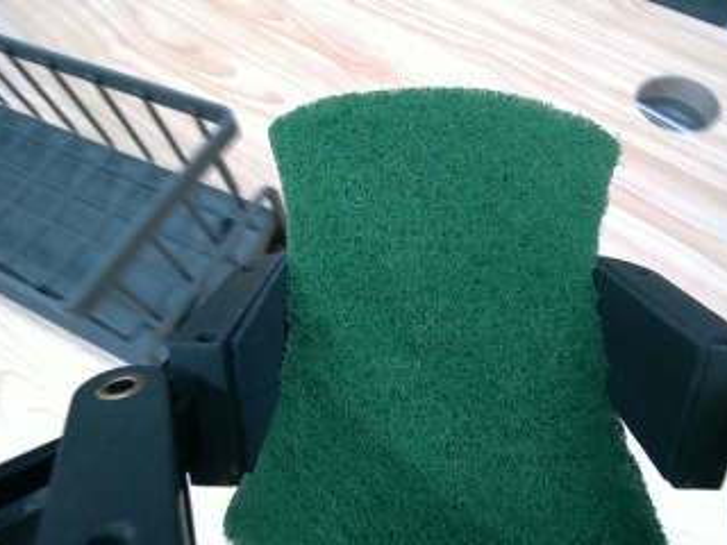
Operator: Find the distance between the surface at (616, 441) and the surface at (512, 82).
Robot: around 29.4 cm
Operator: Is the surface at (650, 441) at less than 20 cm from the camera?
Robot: yes
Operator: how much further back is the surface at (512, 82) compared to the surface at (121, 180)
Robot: around 5.0 cm
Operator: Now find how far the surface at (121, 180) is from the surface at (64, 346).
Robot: around 9.1 cm
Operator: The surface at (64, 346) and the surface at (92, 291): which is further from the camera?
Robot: the surface at (64, 346)
